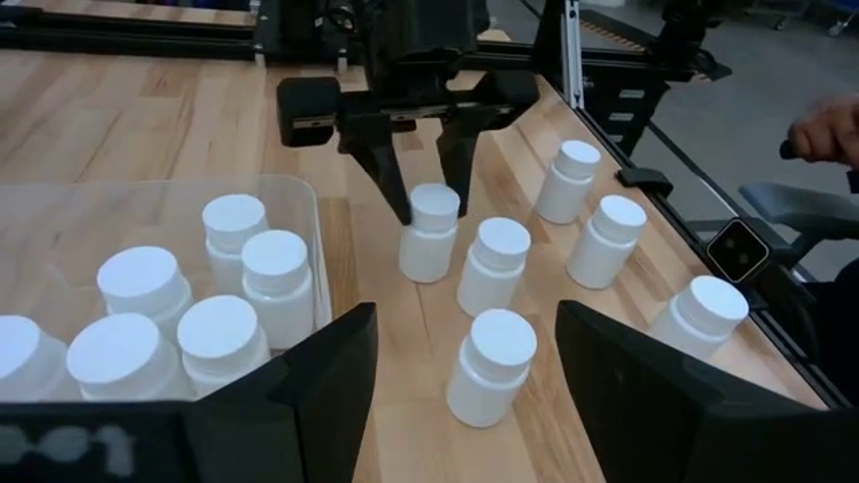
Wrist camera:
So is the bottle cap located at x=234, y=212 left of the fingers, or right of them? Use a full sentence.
Relative to the gripper, the bottle cap located at x=234, y=212 is on the left.
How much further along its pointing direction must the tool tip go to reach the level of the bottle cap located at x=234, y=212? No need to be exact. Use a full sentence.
In the gripper's forward direction, the gap from the tips to the bottle cap located at x=234, y=212 measures 16 centimeters.
